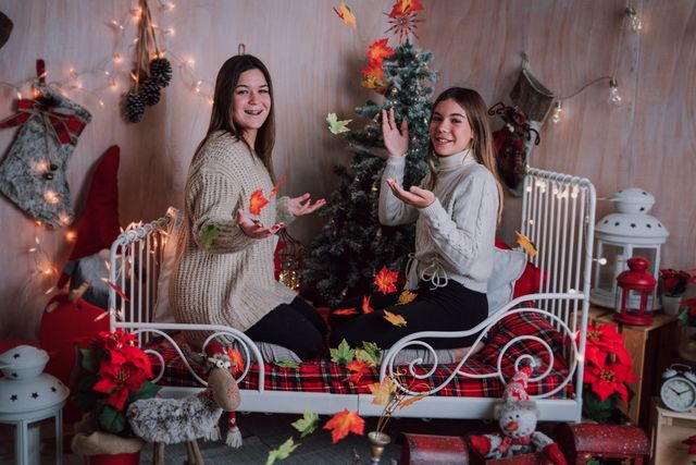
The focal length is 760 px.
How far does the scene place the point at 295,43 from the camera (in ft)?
13.3

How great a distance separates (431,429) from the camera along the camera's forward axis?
327 centimetres

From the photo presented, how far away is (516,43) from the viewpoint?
390 centimetres

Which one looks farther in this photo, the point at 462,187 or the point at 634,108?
the point at 634,108

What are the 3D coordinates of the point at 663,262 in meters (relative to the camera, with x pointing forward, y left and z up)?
(3.48, -1.44, -0.14)

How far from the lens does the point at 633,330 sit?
3.14 metres

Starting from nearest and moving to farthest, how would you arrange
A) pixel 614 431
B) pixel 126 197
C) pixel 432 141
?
pixel 614 431, pixel 432 141, pixel 126 197

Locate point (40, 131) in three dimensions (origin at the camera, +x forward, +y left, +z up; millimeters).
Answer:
(3283, 1323, 436)

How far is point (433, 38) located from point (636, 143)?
130 centimetres

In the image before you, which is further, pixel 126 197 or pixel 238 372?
pixel 126 197

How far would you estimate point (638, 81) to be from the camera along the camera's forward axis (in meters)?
3.49

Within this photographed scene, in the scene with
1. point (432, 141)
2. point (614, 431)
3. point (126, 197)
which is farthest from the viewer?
point (126, 197)

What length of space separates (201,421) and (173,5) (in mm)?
2093

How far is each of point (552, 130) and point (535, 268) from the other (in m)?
0.83

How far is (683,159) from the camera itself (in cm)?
341

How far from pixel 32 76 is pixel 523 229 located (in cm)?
231

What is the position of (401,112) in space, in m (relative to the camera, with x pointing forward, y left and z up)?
(3.56, -0.25, 0.56)

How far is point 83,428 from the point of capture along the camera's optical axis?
8.41 ft

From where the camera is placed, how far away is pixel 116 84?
11.5 ft

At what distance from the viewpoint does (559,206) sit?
322 centimetres

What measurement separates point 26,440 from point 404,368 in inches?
52.6

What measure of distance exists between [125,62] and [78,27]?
248mm
